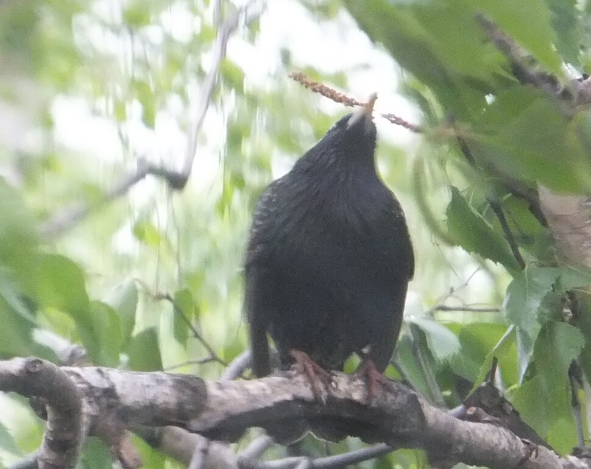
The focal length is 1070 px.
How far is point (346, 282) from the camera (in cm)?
54.6
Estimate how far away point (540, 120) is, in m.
0.351
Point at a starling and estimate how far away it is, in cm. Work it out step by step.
Location: (329, 258)
Edges: (312, 385), (373, 95)
Span in pixels = sqrt((373 - 312)**2 + (385 - 95)**2) = 296 px
True span ~ 15.6 cm
Depth = focal length * true span / span in pixels = 1070 * 15.6 / 296 = 56.4 cm
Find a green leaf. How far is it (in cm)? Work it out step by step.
Location: (551, 384)
Edges: (548, 441), (557, 322)
Span in pixels = sqrt((557 - 548)**2 + (441 - 322)**2) = 119 px
True span ~ 5.5 cm
Depth = focal length * true span / span in pixels = 1070 * 5.5 / 119 = 49.5 cm
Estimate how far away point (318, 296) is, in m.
0.553
